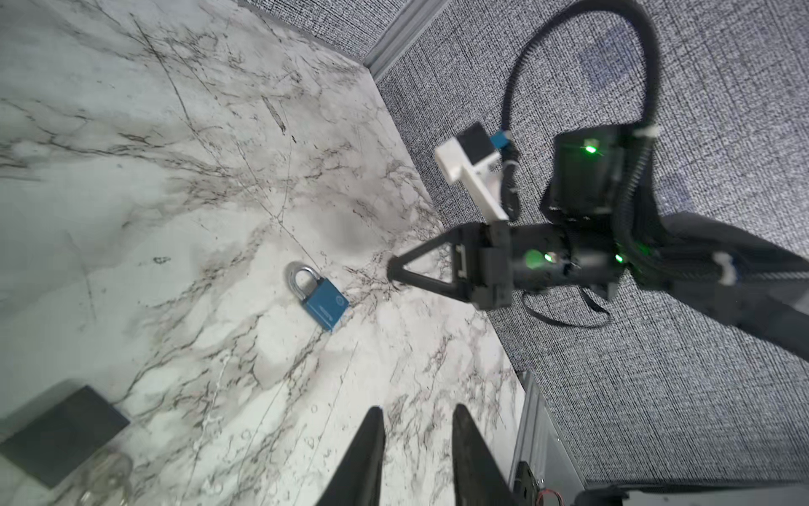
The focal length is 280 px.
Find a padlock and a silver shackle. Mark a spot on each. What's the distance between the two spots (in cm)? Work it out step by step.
Padlock: pixel (324, 302), depth ≈ 27.0 cm
Silver shackle: pixel (299, 292), depth ≈ 26.7 cm
Gap in the image plane ≈ 2.5 cm
Depth gap = 27.0 − 26.7 = 0.3 cm
Distance = √(gap in the image plane² + depth gap²) = √(2.5² + 0.3²) = 2.5 cm
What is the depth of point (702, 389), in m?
0.506
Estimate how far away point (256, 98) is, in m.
0.316
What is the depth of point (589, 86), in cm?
47.4
